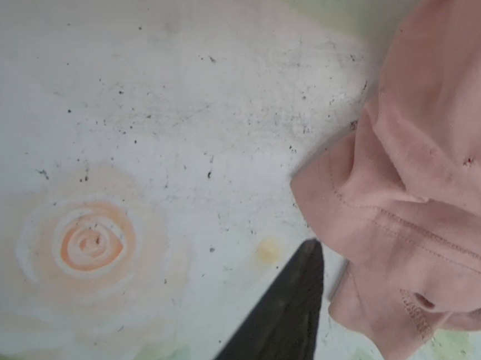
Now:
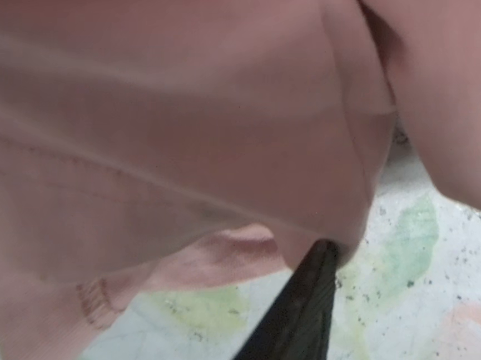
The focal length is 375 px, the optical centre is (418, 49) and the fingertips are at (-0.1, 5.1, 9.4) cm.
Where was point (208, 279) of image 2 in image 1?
[466, 325]
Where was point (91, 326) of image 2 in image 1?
[422, 339]
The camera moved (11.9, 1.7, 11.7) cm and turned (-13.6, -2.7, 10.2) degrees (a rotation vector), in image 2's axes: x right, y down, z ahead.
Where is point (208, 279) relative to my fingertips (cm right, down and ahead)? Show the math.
Match in image 1: (466, 325)
Lens distortion: small
Corrected for the turn = (466, 325) rotated by (13.6, 2.7, -10.2) degrees = (512, 196)
Shift in x = 512 - 208 = 304 px
Pixels from centre = 512 - 418 = 94 px
Depth = (focal length · move right - pixels from centre · move ahead) / shift = (375 · 11.9 - 94 · 11.7) / 304 = (4462.5 - 1099.8) / 304 = 3362.7 / 304 = 11.1 cm
Right of the camera ≈ -6.2 cm
Down from the camera ≈ 6.4 cm
From the fingertips = (right, down, depth) - fingertips = (-6.2, 6.4, 11.1) - (-0.1, 5.1, 9.4) = (-6.1, 1.3, 1.7) cm
If I closed now, would that point be between the fingertips? no
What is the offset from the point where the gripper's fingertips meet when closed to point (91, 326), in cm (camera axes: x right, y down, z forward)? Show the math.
Match in image 1: (422, 339)
Lens distortion: small
Corrected for the turn = (422, 339) rotated by (13.6, 2.7, -10.2) degrees = (475, 212)
Shift in x = 475 - 91 = 384 px
Pixels from centre = 475 - 418 = 57 px
Depth = (focal length · move right - pixels from centre · move ahead) / shift = (375 · 11.9 - 57 · 11.7) / 384 = (4462.5 - 666.9) / 384 = 3795.6 / 384 = 9.9 cm
Right of the camera ≈ -8.6 cm
Down from the camera ≈ 6.8 cm
From the fingertips = (right, down, depth) - fingertips = (-8.6, 6.8, 9.9) - (-0.1, 5.1, 9.4) = (-8.5, 1.7, 0.5) cm
If I closed now, would that point be between the fingertips? no
